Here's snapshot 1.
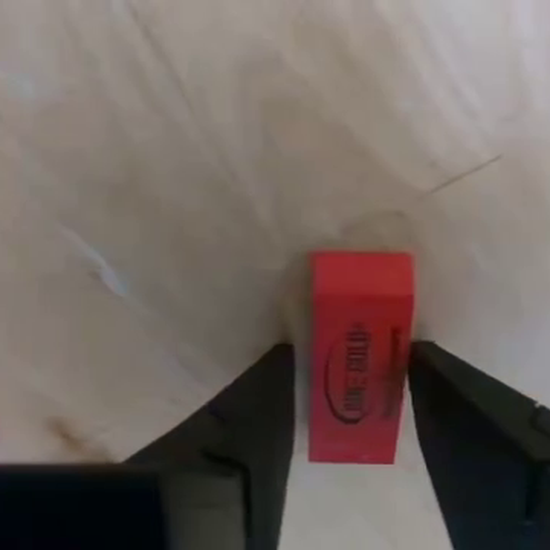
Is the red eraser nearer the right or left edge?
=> right
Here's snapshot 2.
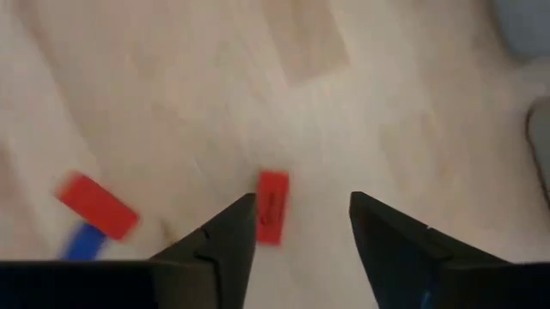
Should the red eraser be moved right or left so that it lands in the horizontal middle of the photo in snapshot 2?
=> right
